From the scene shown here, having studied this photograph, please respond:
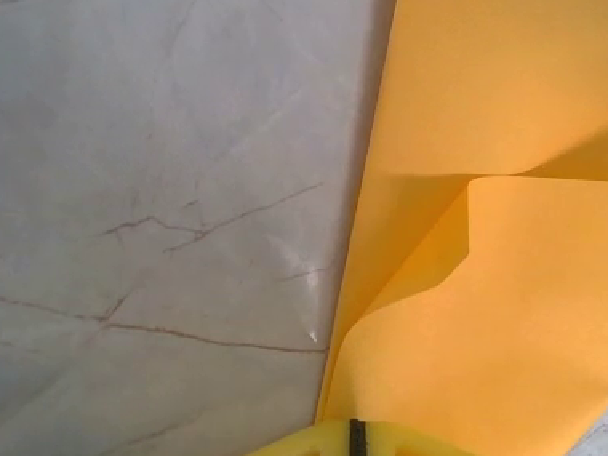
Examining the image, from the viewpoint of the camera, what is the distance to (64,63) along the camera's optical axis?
2.49 inches

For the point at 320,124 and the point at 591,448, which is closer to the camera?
the point at 320,124

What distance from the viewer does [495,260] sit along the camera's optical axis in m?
0.10

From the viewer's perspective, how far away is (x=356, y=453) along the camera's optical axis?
7.8cm

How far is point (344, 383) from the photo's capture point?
0.09 meters

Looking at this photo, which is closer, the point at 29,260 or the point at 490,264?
the point at 29,260

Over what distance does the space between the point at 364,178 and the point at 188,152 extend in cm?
2.4

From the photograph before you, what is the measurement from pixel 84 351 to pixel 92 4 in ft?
0.12

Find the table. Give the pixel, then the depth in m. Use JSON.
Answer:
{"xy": [92, 154], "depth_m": 0.067}

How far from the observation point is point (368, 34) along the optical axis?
7.9cm

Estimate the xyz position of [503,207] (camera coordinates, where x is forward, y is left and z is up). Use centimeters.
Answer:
(9.3, -3.0, 0.3)

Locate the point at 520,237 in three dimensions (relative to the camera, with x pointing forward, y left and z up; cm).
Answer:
(9.6, -3.4, -0.1)

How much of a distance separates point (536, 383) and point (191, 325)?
65 millimetres

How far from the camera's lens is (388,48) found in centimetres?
8.1

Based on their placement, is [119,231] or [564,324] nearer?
[119,231]

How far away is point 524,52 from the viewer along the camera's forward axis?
8.8cm

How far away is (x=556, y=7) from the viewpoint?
3.50 inches
